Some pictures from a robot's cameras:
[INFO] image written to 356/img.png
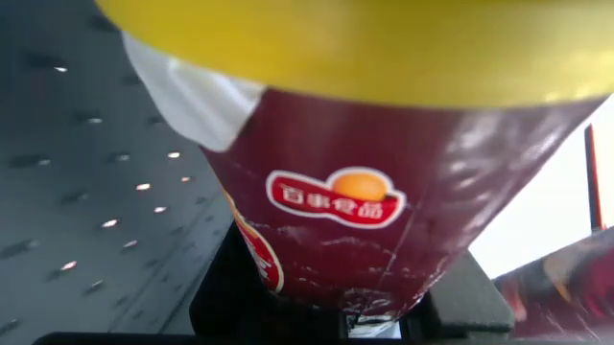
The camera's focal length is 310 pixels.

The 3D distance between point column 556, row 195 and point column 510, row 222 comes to 6.6cm.
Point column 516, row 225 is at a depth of 29.1cm.
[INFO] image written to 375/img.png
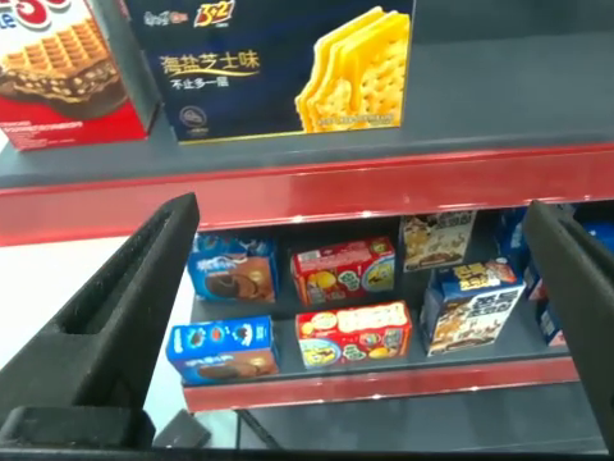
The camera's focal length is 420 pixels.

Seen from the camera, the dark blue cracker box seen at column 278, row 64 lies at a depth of 26.2cm.
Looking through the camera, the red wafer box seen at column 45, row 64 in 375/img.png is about 27.3cm away.
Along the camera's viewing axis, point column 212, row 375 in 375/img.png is 61.8cm out.
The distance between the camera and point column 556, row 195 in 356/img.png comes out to 31.6cm.
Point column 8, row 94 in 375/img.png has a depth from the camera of 28.9cm.
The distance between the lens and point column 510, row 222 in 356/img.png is 29.5cm.
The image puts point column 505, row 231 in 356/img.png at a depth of 28.8cm.
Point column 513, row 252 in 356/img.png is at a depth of 27.5cm.
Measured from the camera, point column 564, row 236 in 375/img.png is 10.3cm away.
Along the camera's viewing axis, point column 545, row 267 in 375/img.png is 11.2cm out.
